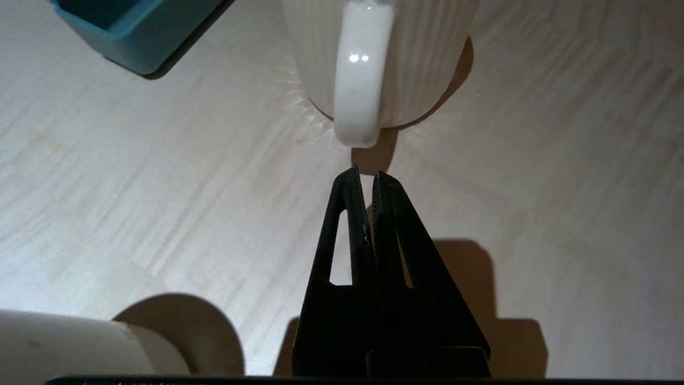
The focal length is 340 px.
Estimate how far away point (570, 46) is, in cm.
22.2
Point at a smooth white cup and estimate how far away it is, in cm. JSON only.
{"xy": [378, 48], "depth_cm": 12.3}
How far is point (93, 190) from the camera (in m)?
0.19
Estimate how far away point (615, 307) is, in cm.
16.0
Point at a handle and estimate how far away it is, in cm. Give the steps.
Position in the image: (366, 16)
Opposite edges: (335, 70), (382, 76)
Size in the image = √((382 − 335)² + (76 − 70)²) = 47 px
Real size ≈ 1.8 cm
Depth = focal length × real size ÷ size in the image = 340 × 1.8 ÷ 47 = 13.0 cm
